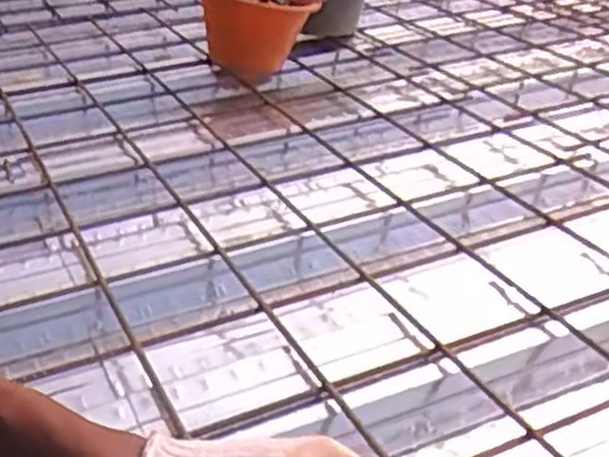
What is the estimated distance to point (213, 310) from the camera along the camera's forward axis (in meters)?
1.02

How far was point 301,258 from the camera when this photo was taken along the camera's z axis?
1.09 meters

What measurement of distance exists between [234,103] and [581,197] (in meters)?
0.69

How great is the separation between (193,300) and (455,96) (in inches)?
30.27

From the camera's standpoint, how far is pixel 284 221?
3.757 ft

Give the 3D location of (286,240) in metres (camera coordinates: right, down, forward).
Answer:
(-0.026, 0.017, 1.100)

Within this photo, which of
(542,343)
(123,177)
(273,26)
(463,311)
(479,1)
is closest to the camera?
(542,343)

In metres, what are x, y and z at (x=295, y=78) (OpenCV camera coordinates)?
(-0.021, -0.319, 1.673)

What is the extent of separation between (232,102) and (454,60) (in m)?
0.52

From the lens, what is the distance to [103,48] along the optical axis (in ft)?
6.00

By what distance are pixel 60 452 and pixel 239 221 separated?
83.6 cm

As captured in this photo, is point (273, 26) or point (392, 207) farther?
point (273, 26)

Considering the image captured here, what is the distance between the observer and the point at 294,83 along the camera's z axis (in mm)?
1671

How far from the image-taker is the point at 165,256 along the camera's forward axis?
1.05 meters

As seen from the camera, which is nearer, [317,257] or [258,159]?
[317,257]

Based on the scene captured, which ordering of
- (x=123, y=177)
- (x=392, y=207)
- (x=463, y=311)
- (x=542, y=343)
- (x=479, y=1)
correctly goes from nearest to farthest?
(x=542, y=343), (x=463, y=311), (x=392, y=207), (x=123, y=177), (x=479, y=1)

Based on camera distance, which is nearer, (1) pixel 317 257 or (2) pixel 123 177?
(1) pixel 317 257

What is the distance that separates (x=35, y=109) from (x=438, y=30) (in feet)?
3.08

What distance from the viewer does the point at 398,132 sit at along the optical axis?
143.3 cm

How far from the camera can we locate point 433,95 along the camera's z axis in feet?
5.09

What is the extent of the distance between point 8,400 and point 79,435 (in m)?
0.04

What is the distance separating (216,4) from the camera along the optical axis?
1.58m

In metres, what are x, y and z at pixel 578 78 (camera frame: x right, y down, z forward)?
(0.553, -0.304, 1.629)
